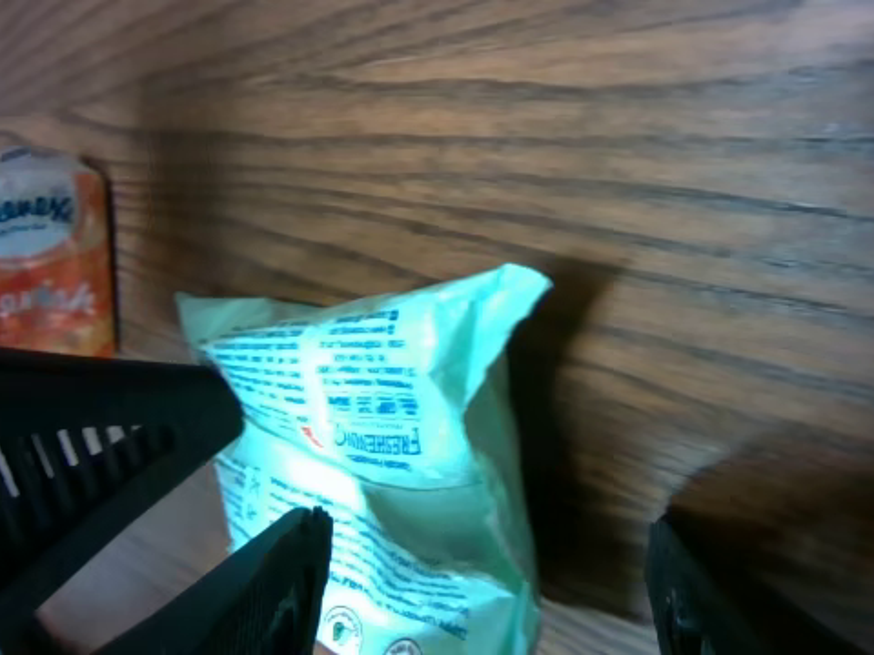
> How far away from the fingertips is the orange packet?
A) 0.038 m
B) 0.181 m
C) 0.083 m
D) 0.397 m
B)
